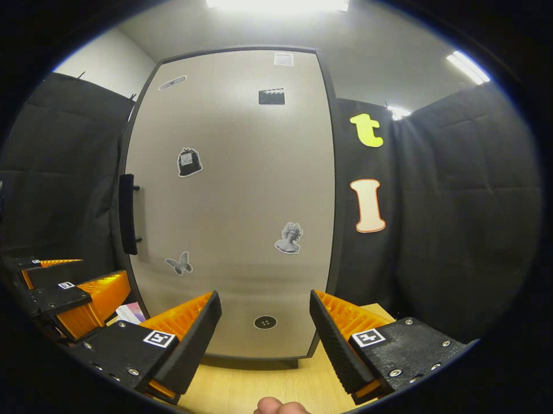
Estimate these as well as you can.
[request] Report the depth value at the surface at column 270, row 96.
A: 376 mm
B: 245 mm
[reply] B
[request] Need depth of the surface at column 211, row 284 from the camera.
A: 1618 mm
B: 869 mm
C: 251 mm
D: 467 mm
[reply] C
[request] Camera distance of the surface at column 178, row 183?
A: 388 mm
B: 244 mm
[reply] B
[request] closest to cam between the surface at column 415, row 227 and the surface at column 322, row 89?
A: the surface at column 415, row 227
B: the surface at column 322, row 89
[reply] B
